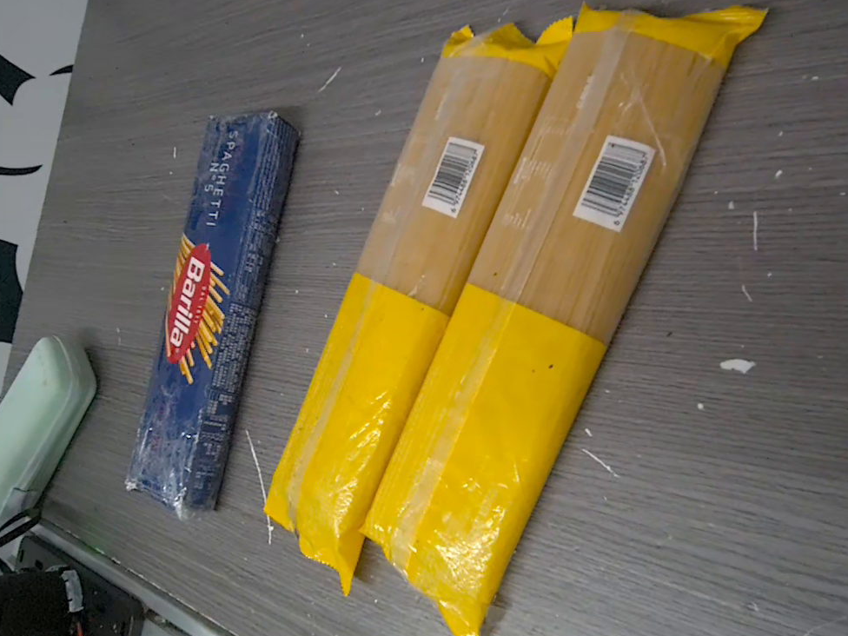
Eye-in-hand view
Operator: What's the z-distance of the narrow blue spaghetti box from the camera in mm?
Robot: 417
Operator: What is the distance between the yellow-ended bag at (489, 82) and the narrow blue spaghetti box at (241, 184), measured point to point in mm?
Robot: 198
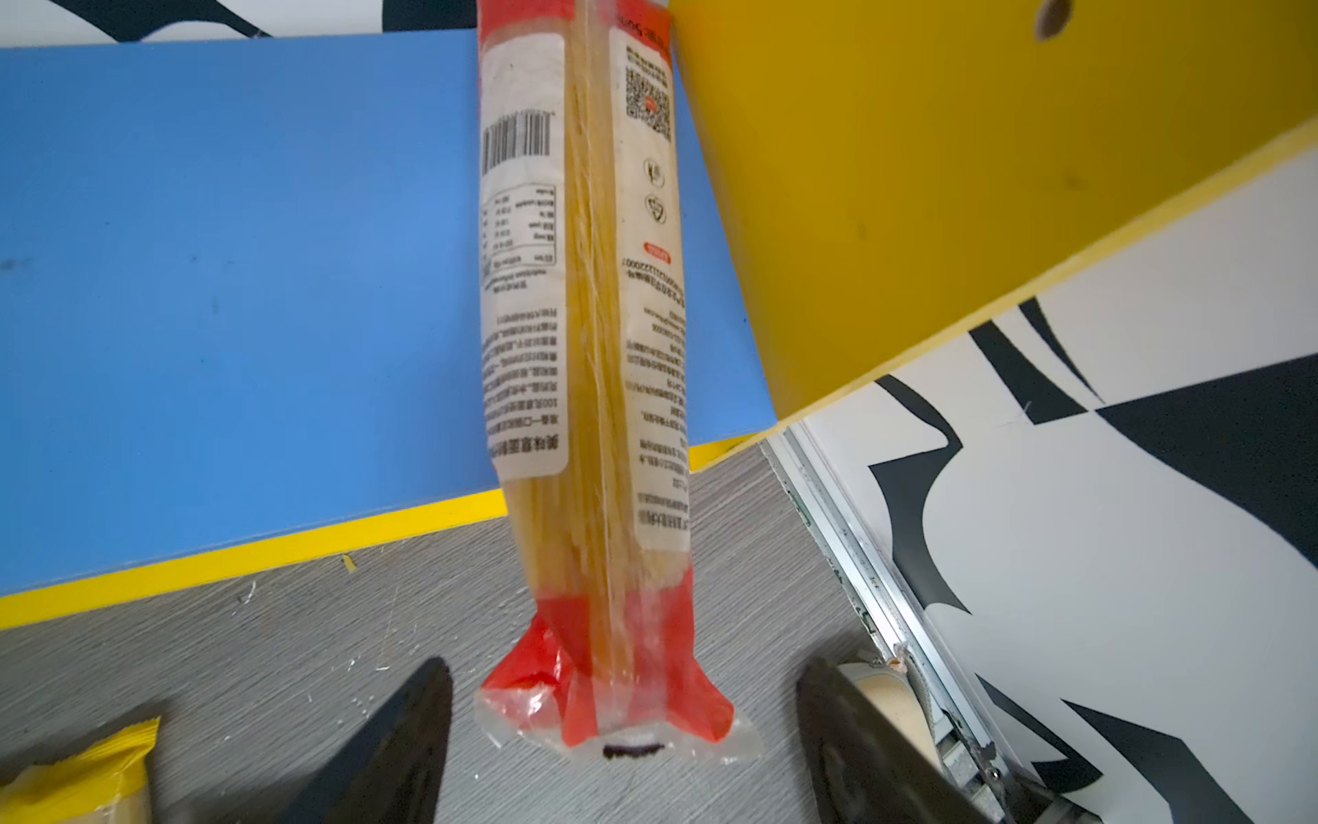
Operator: What's the z-distance of the white barcode label at (524, 270) from the camera in mm?
Robot: 149
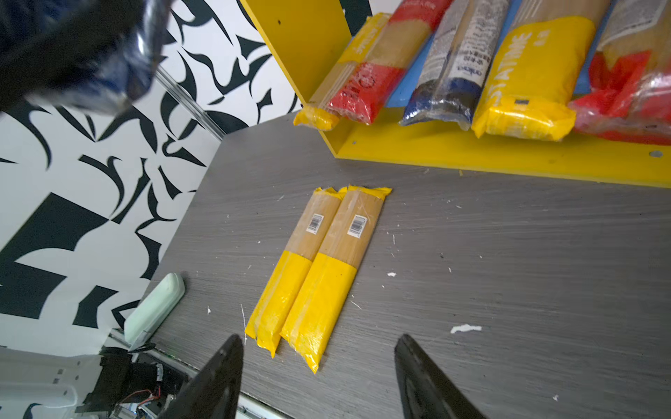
Operator: What's the z-distance of the spaghetti bag at (320, 300) from the camera in mm?
Robot: 386
